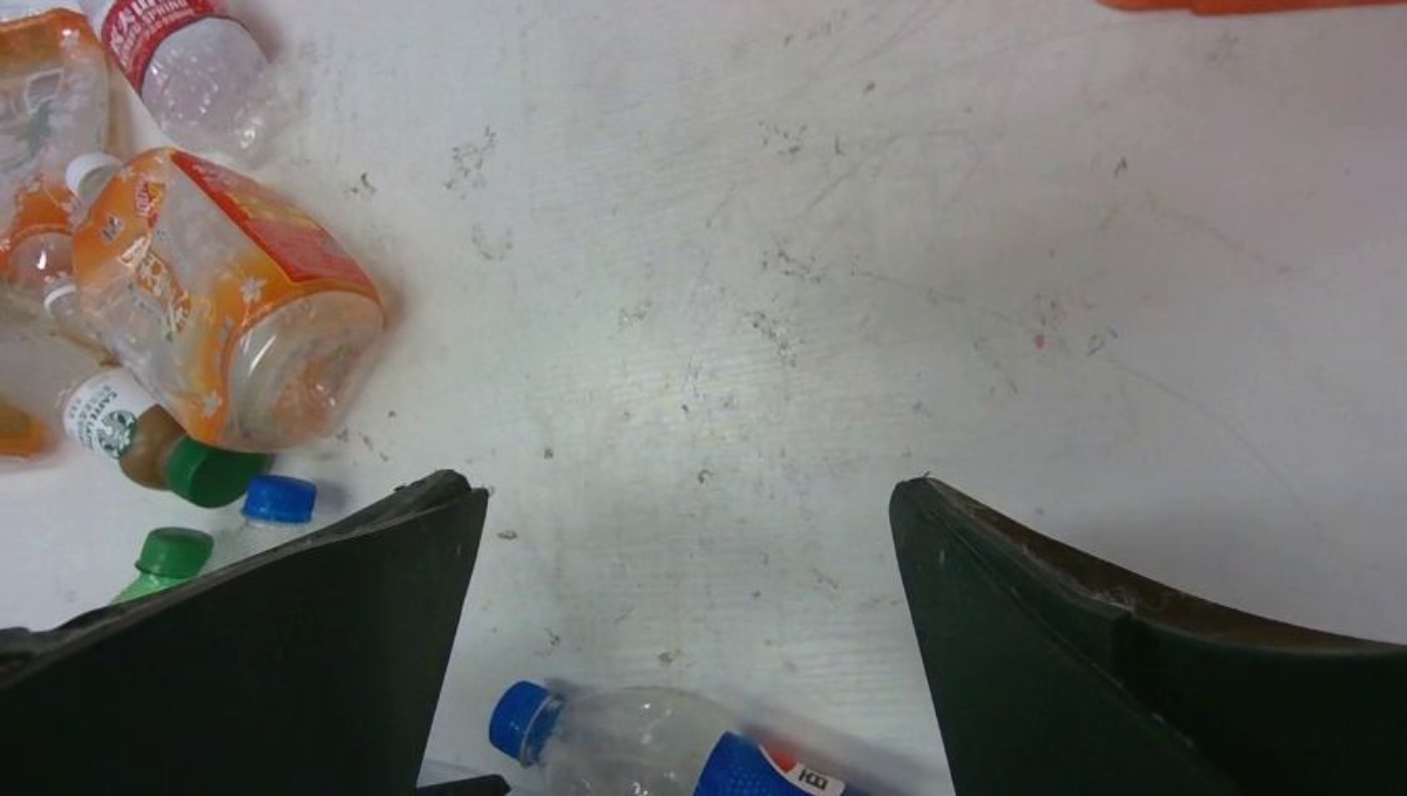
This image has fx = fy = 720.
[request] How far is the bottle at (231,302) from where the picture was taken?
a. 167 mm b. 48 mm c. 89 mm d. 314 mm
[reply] d.
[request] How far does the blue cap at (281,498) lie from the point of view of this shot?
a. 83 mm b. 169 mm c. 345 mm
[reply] c.
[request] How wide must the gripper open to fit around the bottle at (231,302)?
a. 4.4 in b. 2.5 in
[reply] a.
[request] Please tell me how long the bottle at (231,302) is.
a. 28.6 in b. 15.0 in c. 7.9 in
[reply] c.
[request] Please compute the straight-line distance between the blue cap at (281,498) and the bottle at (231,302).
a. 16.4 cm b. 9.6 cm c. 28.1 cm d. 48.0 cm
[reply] b.
